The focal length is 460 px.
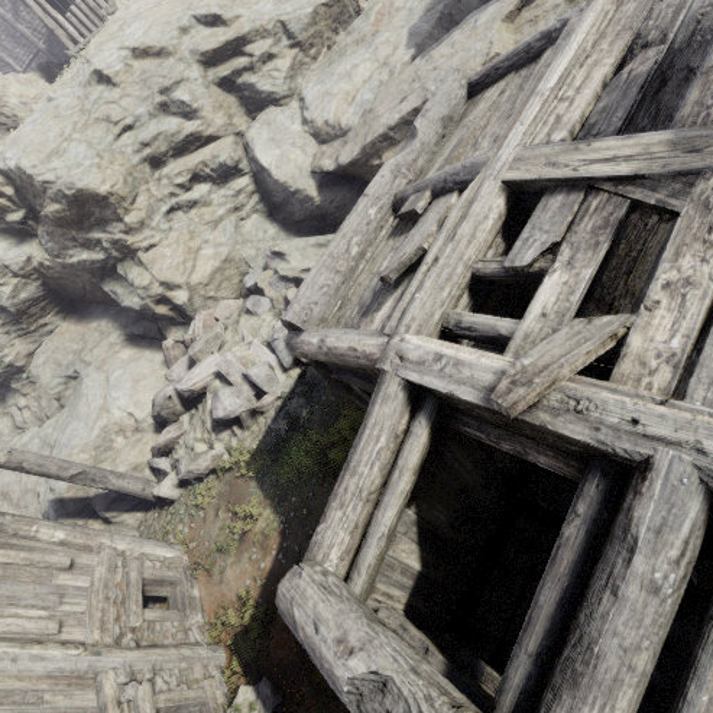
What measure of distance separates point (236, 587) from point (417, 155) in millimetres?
8039

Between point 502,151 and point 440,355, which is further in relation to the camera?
point 502,151

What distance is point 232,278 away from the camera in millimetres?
12755

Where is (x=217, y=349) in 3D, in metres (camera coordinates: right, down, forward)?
(-3.30, -0.16, 11.25)

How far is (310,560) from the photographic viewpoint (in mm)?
3893

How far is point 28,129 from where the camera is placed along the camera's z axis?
12.4 meters

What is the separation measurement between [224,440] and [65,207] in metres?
7.17

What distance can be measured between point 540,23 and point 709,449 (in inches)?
345

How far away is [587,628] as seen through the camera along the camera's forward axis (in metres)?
2.35

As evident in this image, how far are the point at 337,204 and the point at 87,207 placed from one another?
6.21m

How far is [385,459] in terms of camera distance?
3.93m

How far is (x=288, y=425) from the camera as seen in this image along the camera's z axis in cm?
981

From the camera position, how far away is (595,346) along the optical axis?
2923mm

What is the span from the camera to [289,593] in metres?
3.64

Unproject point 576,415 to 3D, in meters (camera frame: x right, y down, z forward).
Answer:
(1.36, 0.37, 2.80)

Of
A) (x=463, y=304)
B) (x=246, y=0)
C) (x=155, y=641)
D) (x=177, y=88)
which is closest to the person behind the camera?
(x=463, y=304)

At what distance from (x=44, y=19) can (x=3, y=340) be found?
37.1 feet

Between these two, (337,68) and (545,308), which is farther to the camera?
(337,68)

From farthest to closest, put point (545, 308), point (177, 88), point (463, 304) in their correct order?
1. point (177, 88)
2. point (463, 304)
3. point (545, 308)

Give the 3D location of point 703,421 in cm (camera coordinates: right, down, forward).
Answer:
(182, 34, 233)

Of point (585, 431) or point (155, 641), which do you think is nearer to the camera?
point (585, 431)

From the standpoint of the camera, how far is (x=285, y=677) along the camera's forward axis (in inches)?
278

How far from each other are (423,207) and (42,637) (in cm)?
768
